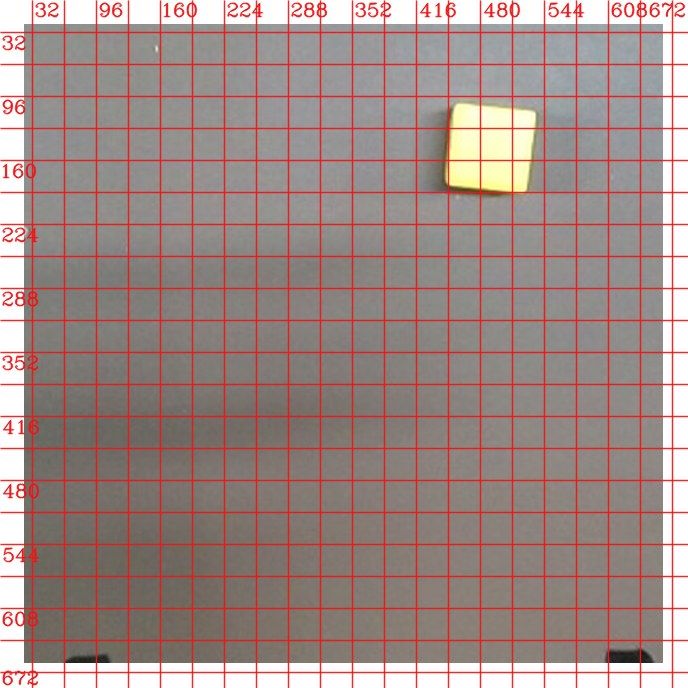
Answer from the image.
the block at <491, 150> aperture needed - 6 centimetres.
